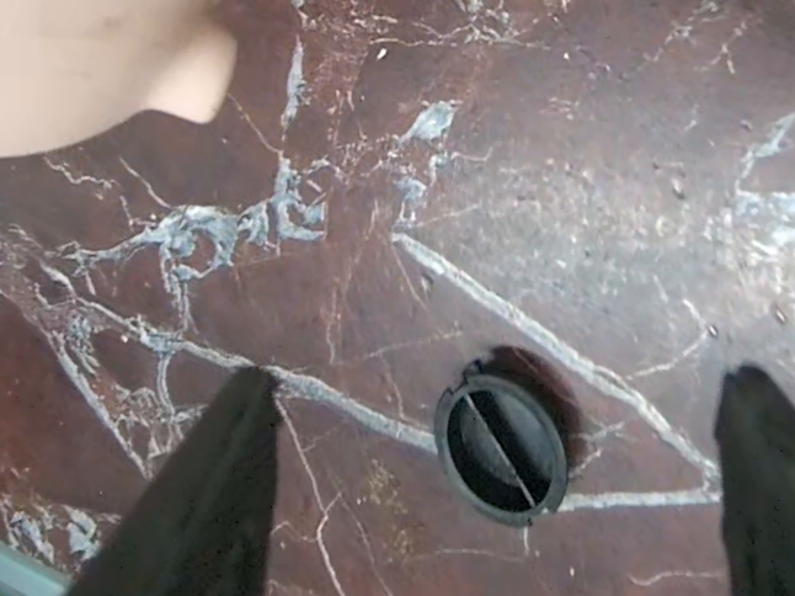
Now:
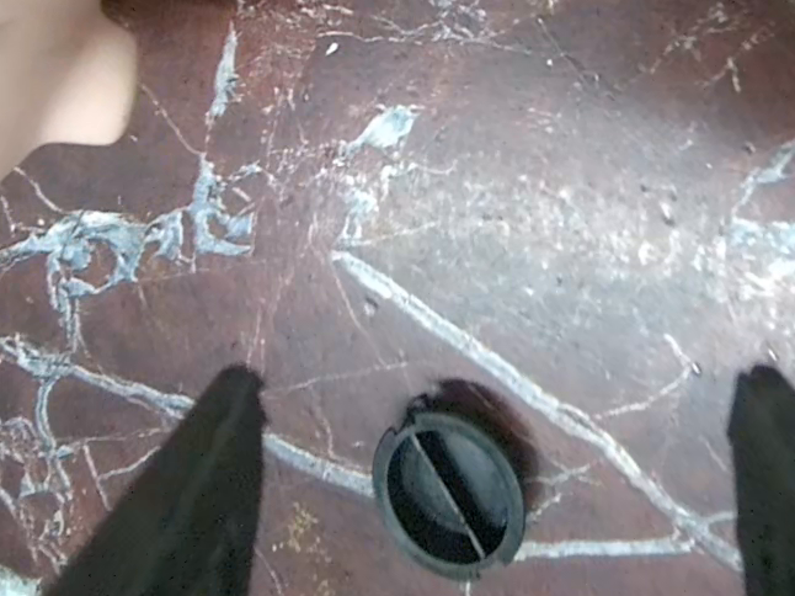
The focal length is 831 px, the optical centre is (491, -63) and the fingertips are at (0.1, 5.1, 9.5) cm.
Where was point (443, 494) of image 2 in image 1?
[496, 449]
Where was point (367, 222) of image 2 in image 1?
[419, 206]
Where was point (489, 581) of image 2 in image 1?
[542, 529]
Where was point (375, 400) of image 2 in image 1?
[436, 366]
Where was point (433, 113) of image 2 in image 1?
[470, 107]
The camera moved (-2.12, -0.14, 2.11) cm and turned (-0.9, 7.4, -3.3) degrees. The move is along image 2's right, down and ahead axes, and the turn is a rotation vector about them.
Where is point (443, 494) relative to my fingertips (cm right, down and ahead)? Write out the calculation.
Match in image 1: (496, 449)
Lens distortion: small
Corrected for the turn = (496, 449) rotated by (0.9, -7.4, 3.3) degrees = (359, 432)
Parallax in x = 359 - 443 = -84 px
Pixels from centre = 359 - 491 = -132 px
Depth = (focal length · move right - pixels from centre · move ahead) / parallax = (831 · (-2.12) - (-132) · 2.11) / (-84) = (-1761.72 - (-278.52)) / (-84) = -1483.2 / (-84) = 17.7 cm
Right of the camera ≈ -1.0 cm
Down from the camera ≈ 11.1 cm
From the fingertips = (right, down, depth) - fingertips = (-1.0, 11.1, 17.7) - (0.1, 5.1, 9.5) = (-1.1, 6.0, 8.2) cm
Between the fingers? no
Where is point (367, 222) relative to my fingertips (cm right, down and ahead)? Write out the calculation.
Match in image 1: (419, 206)
Lens distortion: small
Corrected for the turn = (419, 206) rotated by (0.9, -7.4, 3.3) degrees = (294, 189)
Parallax in x = 294 - 367 = -73 px
Pixels from centre = 294 - 491 = -197 px
Depth = (focal length · move right - pixels from centre · move ahead) / parallax = (831 · (-2.12) - (-197) · 2.11) / (-73) = (-1761.72 - (-415.67)) / (-73) = -1346.05 / (-73) = 18.4 cm
Right of the camera ≈ -2.7 cm
Down from the camera ≈ 5.9 cm
From the fingertips = (right, down, depth) - fingertips = (-2.7, 5.9, 18.4) - (0.1, 5.1, 9.5) = (-2.8, 0.8, 8.9) cm
Between the fingers? no
